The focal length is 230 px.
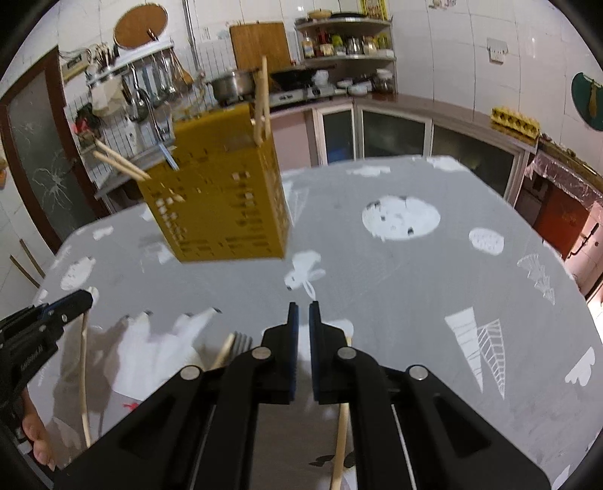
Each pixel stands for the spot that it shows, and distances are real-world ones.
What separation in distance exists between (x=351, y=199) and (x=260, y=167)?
17.4 cm

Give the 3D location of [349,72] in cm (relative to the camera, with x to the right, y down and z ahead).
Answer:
(40.4, -151.1, 156.6)

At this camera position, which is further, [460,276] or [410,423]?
[460,276]

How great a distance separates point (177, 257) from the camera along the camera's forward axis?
28.3 centimetres

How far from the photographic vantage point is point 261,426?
0.136 metres

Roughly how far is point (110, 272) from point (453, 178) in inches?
25.00

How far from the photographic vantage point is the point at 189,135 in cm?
24.1

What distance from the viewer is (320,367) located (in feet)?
0.251

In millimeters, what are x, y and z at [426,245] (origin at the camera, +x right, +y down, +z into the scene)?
(147, -2, 247)

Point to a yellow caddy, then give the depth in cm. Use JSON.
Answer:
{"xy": [222, 211], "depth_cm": 23.0}

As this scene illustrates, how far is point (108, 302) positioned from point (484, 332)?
46.0 cm

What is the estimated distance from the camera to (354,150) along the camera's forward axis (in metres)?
1.466

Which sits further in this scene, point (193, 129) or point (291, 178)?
point (291, 178)

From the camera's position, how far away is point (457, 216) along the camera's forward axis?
10.94 inches

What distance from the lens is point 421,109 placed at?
2.964 ft

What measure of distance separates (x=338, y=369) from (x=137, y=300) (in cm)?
28.6

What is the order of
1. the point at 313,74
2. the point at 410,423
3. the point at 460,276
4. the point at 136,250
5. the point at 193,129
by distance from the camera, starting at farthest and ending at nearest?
the point at 313,74, the point at 136,250, the point at 193,129, the point at 460,276, the point at 410,423

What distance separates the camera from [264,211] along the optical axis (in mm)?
230
